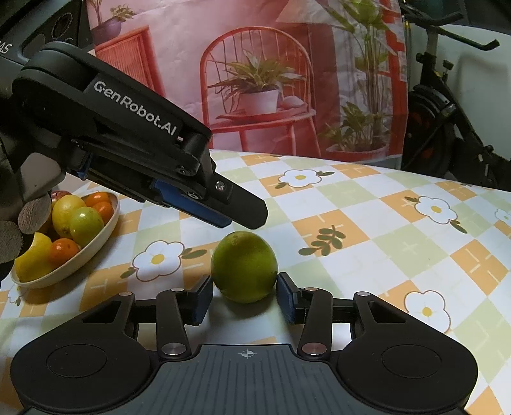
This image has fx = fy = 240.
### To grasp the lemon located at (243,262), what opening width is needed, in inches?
Roughly 1.5 inches.

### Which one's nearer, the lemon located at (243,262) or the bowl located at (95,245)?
The lemon.

